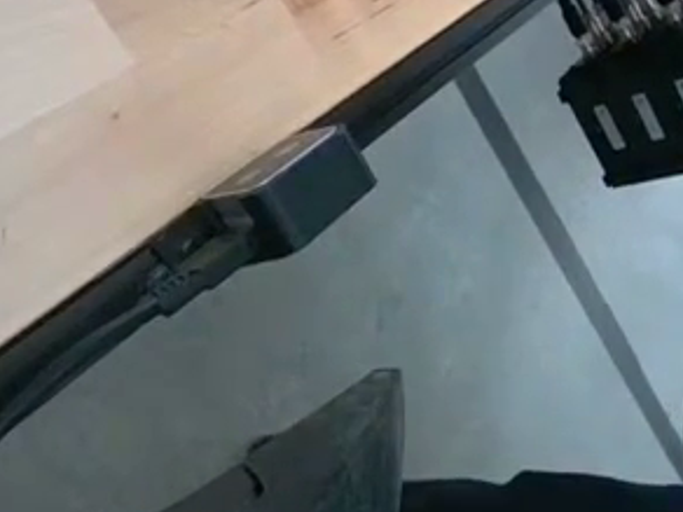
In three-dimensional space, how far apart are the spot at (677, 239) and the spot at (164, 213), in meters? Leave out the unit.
1.87

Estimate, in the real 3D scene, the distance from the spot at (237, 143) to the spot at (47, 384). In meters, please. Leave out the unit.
0.11

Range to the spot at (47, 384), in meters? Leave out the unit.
0.25

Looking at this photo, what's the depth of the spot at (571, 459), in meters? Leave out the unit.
1.60

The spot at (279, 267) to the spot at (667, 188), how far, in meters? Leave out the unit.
1.16

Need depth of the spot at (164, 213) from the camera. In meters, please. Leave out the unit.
0.29

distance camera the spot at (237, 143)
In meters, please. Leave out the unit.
0.31

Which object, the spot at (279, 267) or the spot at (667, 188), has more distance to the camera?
spot at (667, 188)

